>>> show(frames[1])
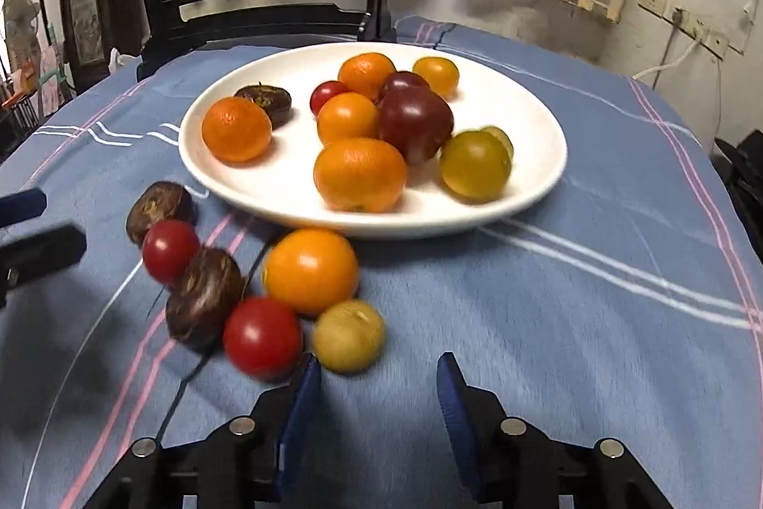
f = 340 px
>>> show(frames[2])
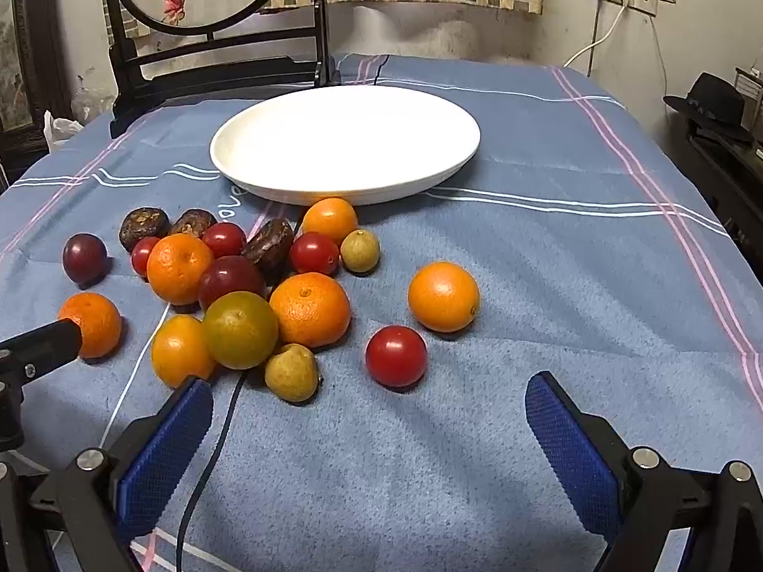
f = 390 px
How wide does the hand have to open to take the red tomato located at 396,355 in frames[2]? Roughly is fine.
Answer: About 30 mm.
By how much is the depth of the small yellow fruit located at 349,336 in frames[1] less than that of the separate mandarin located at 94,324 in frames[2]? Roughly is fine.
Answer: 73 mm.
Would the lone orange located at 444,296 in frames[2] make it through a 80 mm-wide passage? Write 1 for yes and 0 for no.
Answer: 1
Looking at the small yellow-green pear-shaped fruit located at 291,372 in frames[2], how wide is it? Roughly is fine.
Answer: About 27 mm.
